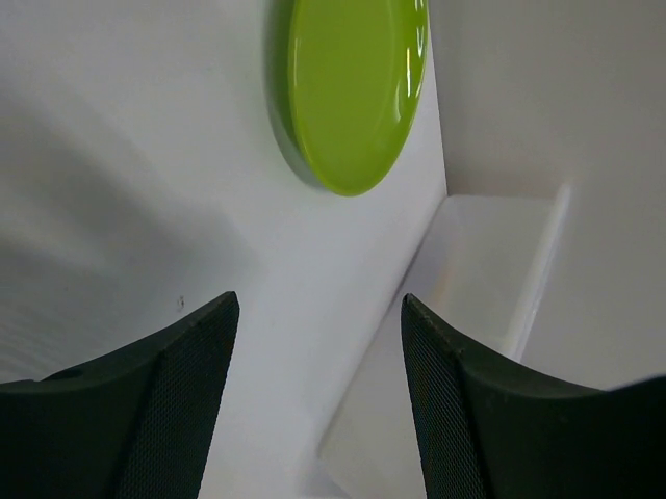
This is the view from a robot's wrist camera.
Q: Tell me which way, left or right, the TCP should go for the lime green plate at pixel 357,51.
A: Hmm, right.
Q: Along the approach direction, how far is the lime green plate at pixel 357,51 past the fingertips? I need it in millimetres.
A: It's 163 millimetres.
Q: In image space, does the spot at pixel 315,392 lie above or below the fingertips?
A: In the picture, the spot at pixel 315,392 is below the fingertips.
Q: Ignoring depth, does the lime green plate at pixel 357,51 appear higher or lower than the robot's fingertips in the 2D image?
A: The lime green plate at pixel 357,51 is higher in the 2D image.
